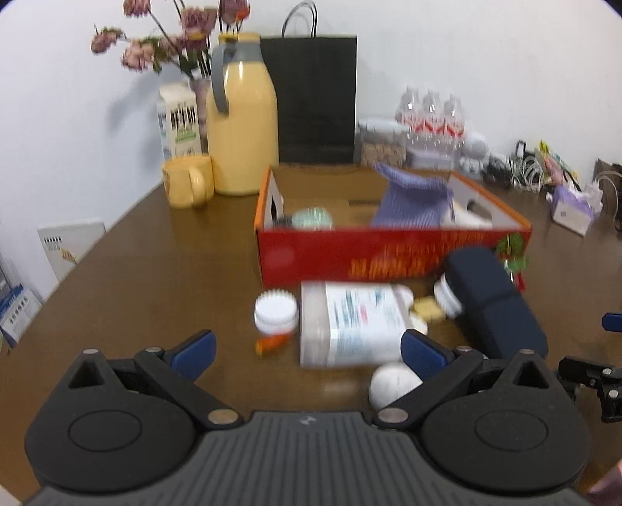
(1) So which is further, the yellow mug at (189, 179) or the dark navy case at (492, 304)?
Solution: The more distant is the yellow mug.
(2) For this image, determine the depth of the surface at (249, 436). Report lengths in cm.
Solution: Somewhere near 5.2 centimeters.
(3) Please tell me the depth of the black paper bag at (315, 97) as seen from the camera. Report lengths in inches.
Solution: It's 22.2 inches away.
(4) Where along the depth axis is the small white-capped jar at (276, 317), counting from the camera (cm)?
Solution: It's roughly 24.1 centimeters from the lens.
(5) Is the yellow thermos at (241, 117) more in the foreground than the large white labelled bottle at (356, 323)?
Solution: no
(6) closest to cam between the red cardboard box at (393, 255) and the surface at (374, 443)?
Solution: The nearer one is the surface at (374, 443).
